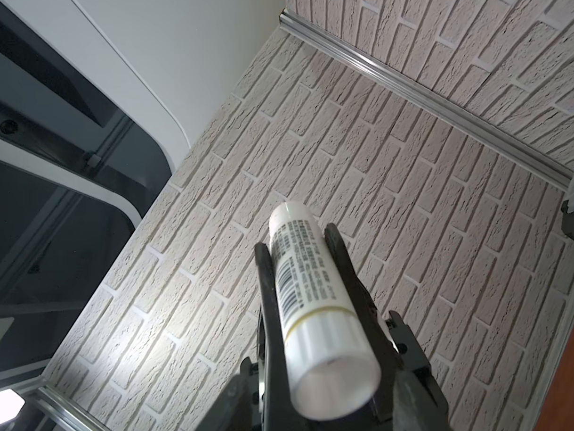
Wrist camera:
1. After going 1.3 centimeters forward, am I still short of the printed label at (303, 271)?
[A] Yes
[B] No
A
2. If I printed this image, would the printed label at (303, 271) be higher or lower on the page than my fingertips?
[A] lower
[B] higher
B
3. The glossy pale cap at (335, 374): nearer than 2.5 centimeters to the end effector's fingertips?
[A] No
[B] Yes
B
